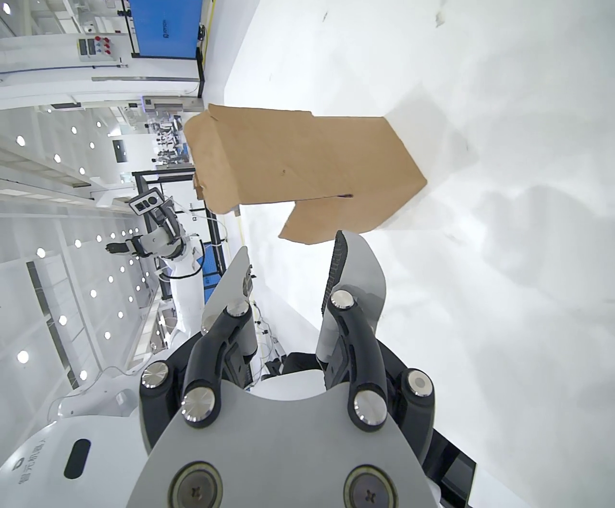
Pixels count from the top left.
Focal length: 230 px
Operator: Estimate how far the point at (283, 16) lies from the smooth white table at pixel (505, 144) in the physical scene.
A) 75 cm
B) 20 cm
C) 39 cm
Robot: C)
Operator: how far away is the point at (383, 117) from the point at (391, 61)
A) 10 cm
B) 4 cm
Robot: B)
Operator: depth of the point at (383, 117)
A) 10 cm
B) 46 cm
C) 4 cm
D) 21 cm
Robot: D)
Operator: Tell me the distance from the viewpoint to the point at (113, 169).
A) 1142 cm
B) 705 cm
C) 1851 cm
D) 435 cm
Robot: D)
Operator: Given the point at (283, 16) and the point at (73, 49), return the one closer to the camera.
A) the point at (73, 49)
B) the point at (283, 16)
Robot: B)
